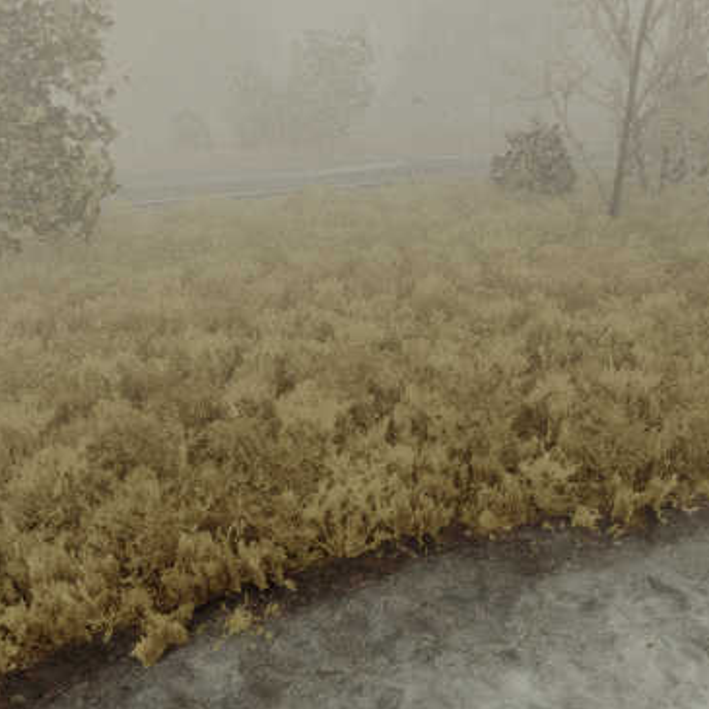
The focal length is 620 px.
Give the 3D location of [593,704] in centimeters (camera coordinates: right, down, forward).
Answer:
(143, 207, 364)

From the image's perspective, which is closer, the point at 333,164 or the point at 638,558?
the point at 638,558

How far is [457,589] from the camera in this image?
442 centimetres

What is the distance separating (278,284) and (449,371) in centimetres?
379

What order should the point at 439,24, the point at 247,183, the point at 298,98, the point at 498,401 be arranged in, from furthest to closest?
the point at 439,24 → the point at 298,98 → the point at 247,183 → the point at 498,401

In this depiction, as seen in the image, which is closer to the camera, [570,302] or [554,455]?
[554,455]

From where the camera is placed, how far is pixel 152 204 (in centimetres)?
1794

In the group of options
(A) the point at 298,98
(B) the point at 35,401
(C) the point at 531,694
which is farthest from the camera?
(A) the point at 298,98

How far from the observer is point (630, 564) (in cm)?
453

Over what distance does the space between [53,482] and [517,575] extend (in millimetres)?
3679

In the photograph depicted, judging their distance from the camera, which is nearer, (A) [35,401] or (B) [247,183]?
(A) [35,401]

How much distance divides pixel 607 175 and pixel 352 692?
56.6 ft

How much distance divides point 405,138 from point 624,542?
31401 mm

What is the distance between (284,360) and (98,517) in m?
3.07

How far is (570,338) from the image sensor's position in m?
7.64

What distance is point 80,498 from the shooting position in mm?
4977

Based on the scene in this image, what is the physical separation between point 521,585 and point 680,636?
41.5 inches

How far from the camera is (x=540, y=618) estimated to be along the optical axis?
4.18 m

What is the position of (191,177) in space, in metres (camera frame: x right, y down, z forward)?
(-5.49, -6.06, 21.52)

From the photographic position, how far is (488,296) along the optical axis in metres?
8.94

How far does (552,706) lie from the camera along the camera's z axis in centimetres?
366
